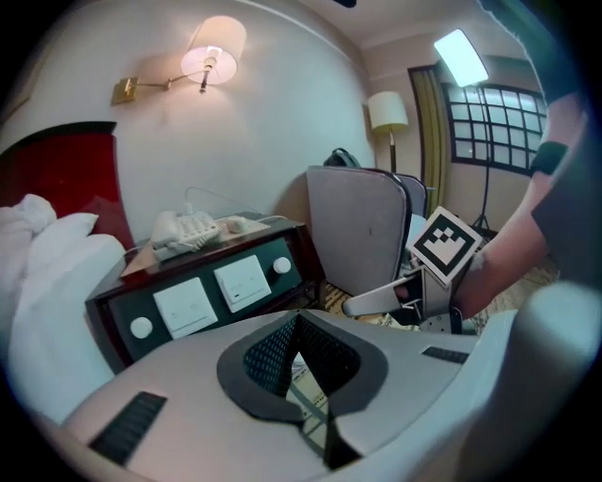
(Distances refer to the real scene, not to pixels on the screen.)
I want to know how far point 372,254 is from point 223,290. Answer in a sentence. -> It's about 56.7 centimeters.
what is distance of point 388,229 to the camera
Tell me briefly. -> Around 48.5 centimeters.
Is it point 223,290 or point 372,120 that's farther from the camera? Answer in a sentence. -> Point 372,120 is further.
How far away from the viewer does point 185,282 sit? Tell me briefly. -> Maybe 21.7 centimeters.
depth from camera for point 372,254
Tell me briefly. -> About 57.1 centimeters.
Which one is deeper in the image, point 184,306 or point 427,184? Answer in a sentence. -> My answer is point 427,184.
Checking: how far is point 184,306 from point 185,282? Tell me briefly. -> ~4.4 centimeters
